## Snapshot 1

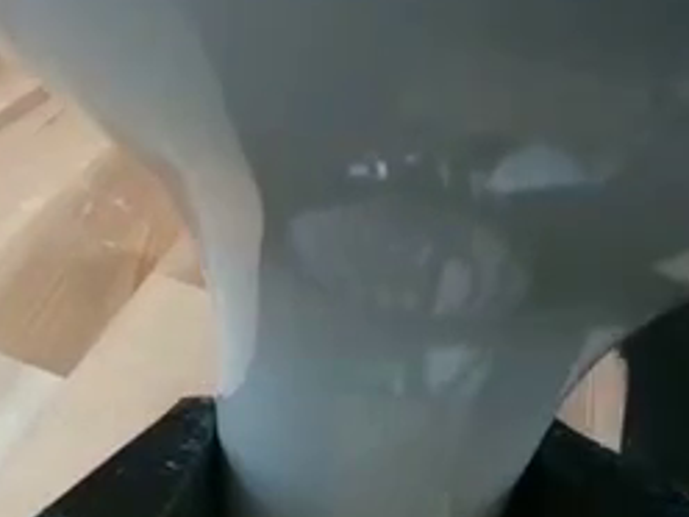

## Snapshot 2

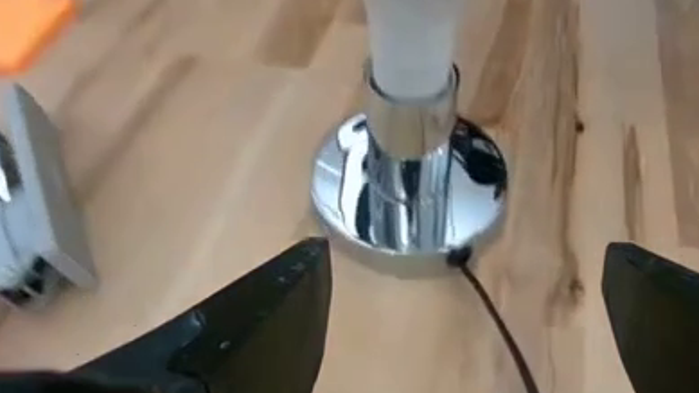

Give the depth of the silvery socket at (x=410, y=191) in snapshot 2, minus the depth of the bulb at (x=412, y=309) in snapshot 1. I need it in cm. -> 19.8cm
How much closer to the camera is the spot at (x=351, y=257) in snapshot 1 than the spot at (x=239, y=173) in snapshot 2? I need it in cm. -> 24.8cm
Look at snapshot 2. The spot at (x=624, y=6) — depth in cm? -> 38.1cm
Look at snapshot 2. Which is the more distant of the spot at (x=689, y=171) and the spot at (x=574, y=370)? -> the spot at (x=689, y=171)
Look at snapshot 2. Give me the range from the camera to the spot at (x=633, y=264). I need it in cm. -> 9.0cm
